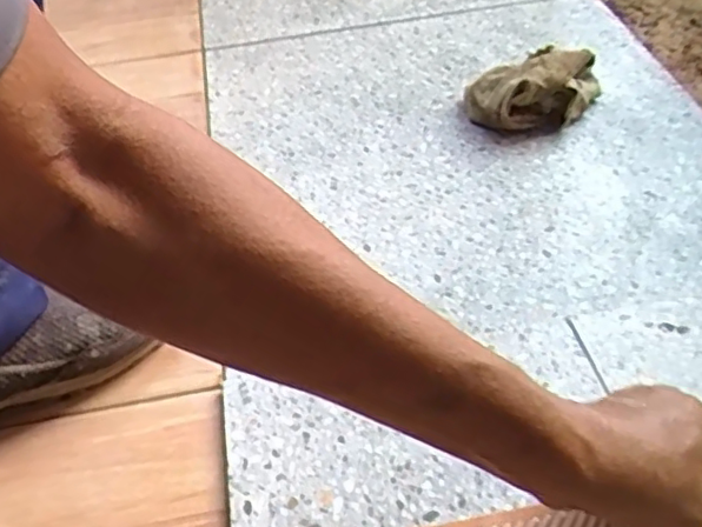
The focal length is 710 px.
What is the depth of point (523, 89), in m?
0.69
